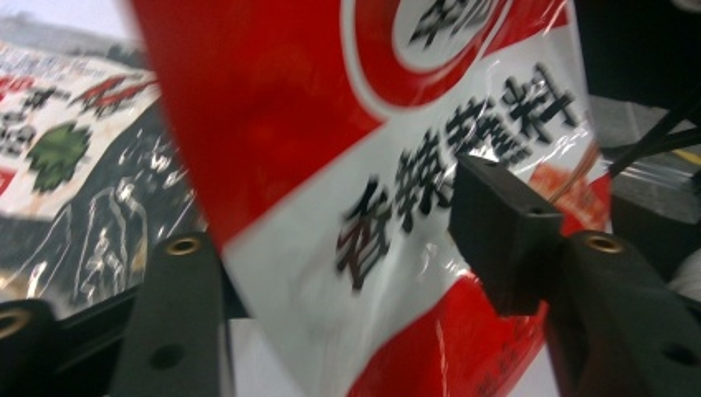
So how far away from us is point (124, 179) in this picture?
Seen from the camera, point (124, 179) lies at a depth of 15 centimeters.
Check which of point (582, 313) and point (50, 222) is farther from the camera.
Of point (582, 313) and point (50, 222), the camera is farther from point (50, 222).
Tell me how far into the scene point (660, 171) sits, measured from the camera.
Point (660, 171) has a depth from the camera of 125 centimeters.
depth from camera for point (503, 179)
Point (503, 179) sits 9 centimeters from the camera.
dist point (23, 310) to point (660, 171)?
The distance from point (23, 310) to point (660, 171) is 166 centimeters.
